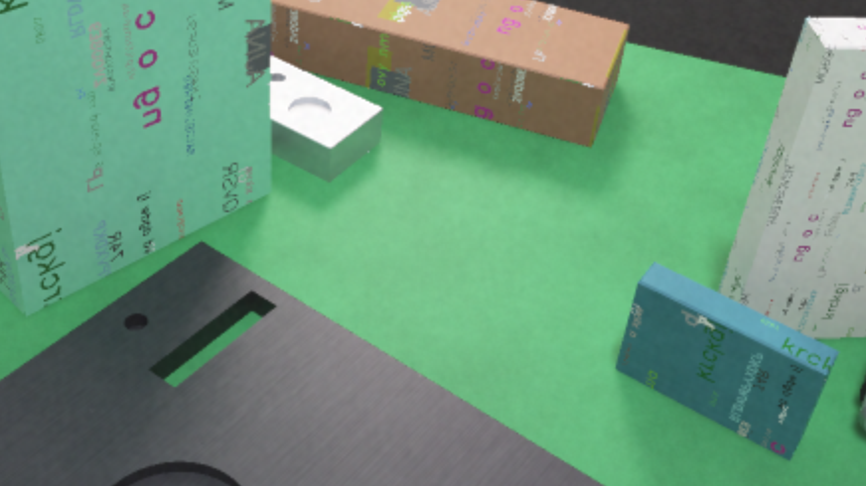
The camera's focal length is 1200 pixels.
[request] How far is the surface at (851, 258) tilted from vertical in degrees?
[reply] 0 deg
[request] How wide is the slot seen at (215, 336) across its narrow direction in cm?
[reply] 1.2cm
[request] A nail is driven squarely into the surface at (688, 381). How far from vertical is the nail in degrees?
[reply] 90 deg
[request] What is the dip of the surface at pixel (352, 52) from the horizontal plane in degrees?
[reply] 90 deg
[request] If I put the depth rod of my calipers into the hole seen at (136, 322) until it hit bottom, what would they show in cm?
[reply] 0.6cm
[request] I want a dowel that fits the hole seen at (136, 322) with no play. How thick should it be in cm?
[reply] 0.8cm
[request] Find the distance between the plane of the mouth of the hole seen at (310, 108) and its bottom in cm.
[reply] 0.3cm
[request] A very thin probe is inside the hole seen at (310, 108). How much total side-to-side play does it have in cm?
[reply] 1.8cm
